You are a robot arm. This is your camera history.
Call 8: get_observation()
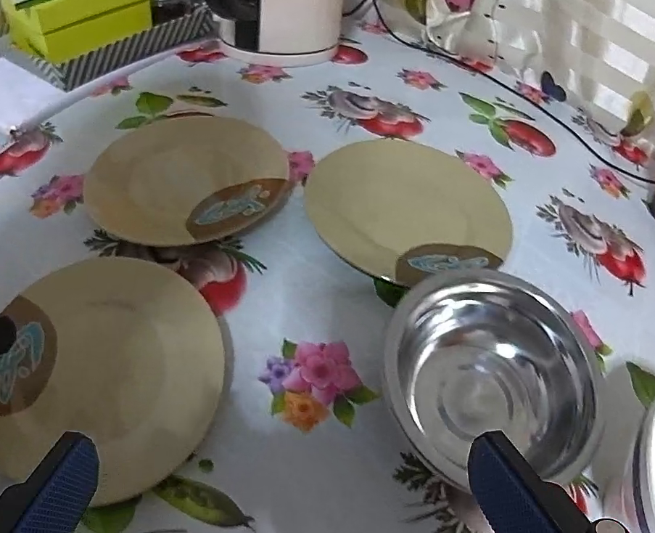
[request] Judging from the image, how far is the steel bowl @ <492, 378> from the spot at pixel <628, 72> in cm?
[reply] 46.0
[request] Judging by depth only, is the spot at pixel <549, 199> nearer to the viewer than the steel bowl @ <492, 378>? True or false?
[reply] false
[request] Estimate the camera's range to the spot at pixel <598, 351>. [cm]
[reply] 26.7
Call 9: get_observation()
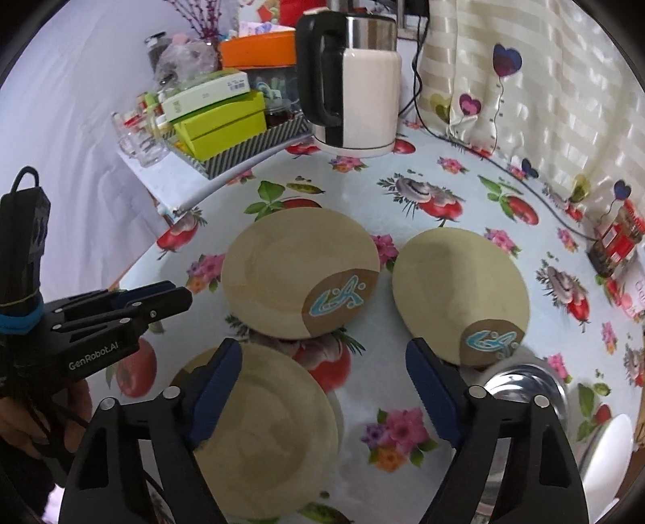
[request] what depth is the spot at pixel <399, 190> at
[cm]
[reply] 30.6
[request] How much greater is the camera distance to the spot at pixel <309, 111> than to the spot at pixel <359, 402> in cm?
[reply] 9.4
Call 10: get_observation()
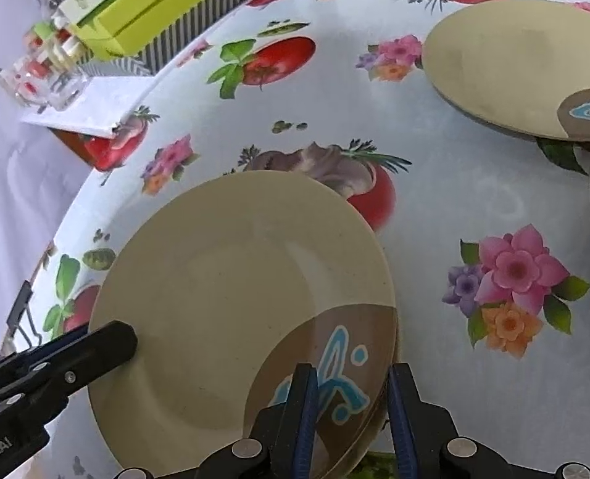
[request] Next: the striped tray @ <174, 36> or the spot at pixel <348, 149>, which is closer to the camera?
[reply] spot at pixel <348, 149>
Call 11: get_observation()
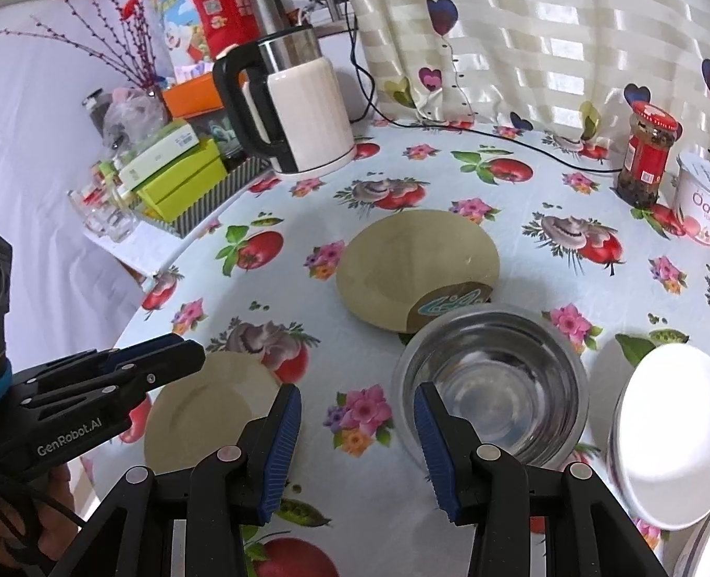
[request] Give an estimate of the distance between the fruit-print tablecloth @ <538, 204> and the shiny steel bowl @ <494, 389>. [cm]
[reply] 23.9
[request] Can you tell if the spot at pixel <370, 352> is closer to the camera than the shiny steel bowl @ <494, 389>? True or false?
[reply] false
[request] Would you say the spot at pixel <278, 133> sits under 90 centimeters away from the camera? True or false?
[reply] true
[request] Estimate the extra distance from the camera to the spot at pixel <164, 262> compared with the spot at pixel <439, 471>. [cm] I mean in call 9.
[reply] 13.5
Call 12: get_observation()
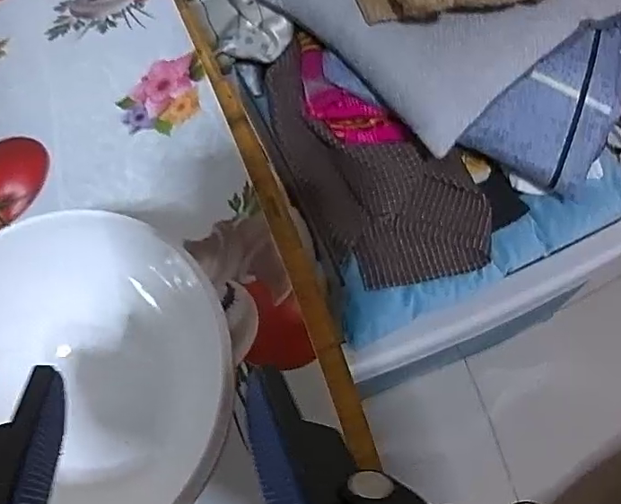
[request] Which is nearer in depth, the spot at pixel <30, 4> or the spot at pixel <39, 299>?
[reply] spot at pixel <39, 299>
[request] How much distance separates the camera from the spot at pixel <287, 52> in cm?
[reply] 59.5
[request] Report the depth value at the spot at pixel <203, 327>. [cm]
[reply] 14.3
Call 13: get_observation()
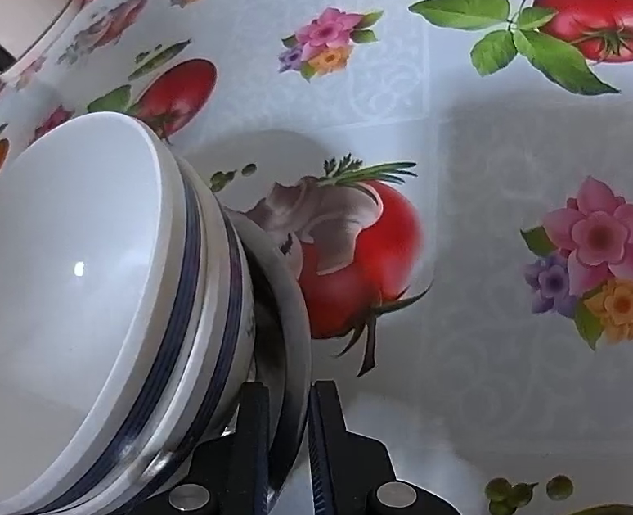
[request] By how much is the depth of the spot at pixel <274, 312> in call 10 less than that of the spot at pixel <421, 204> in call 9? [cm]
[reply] 14.0
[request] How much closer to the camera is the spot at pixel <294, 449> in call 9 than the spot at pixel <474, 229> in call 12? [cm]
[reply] 37.7
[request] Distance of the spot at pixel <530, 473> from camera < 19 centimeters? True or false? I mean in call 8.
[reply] true
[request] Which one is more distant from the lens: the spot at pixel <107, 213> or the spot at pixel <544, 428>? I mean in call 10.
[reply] spot at pixel <107, 213>
